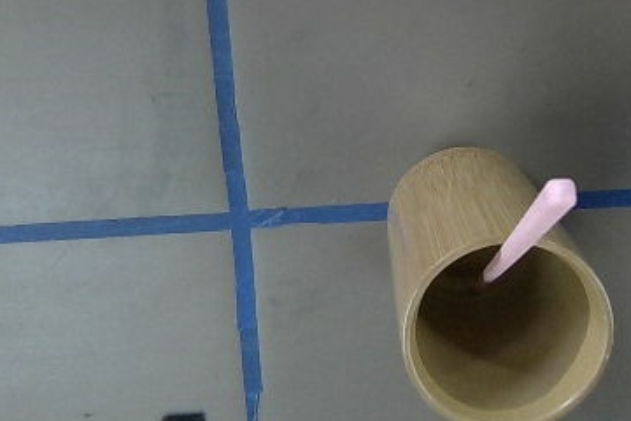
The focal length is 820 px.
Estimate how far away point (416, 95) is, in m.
0.417
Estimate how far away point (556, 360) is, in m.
0.339
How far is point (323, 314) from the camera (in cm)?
44.4
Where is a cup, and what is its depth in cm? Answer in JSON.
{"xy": [510, 351], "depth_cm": 36.6}
